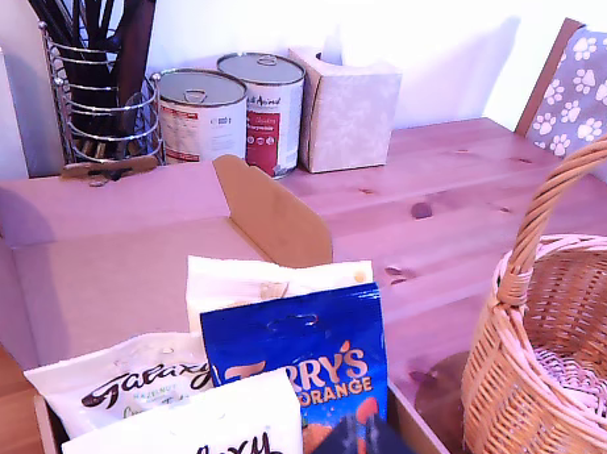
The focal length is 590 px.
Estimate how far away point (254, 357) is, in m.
0.34
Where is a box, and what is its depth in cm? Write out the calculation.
Pixel: (348, 100)
Opposite edges: (345, 65), (355, 168)
Apparent size = sqrt((355 - 345)^2 + (168 - 65)^2) = 103 px
True size ≈ 12.6 cm
Distance from the camera = focal length * true size / apparent size = 590 * 12.6 / 103 = 72.2 cm
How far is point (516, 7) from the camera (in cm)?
90.3
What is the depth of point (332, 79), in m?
0.69
